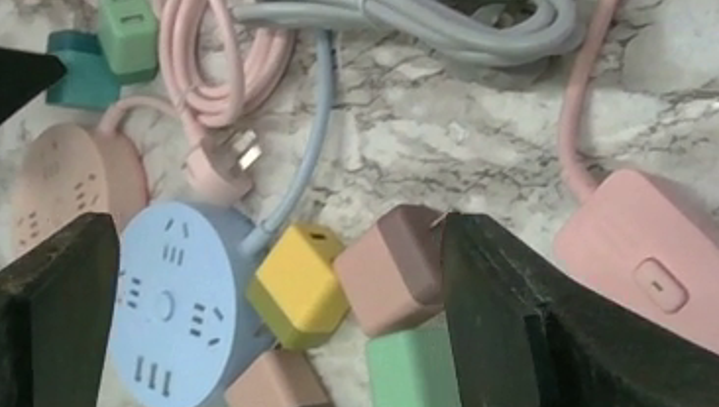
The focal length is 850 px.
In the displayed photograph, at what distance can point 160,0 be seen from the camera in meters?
0.467

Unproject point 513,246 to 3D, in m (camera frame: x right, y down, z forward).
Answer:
(0.022, 0.006, 0.124)

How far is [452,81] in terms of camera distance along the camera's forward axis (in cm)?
37.0

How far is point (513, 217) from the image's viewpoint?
349mm

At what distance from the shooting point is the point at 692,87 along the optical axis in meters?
0.306

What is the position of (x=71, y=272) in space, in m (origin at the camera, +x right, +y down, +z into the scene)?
(-0.040, 0.010, 0.118)

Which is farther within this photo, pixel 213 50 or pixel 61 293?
pixel 213 50

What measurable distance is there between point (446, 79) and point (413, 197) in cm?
5.4

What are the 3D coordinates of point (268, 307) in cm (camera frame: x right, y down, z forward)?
(-4.2, 4.7, 39.6)

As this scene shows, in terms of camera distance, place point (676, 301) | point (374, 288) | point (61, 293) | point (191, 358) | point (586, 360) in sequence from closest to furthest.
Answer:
1. point (586, 360)
2. point (61, 293)
3. point (676, 301)
4. point (374, 288)
5. point (191, 358)

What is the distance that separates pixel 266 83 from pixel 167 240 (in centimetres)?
9.7

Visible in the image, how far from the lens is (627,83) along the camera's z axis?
0.321 m

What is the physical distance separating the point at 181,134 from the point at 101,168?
0.165ft

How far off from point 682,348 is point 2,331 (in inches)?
2.84

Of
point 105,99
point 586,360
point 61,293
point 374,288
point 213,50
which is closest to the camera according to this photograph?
point 586,360

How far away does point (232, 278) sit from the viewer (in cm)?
41.0

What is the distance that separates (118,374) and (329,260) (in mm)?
154

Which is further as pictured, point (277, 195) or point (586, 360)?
point (277, 195)

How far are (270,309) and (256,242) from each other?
0.125ft

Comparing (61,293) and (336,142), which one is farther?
(336,142)

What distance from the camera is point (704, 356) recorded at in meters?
0.086

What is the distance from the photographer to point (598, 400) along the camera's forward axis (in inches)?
3.03

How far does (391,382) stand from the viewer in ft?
1.093
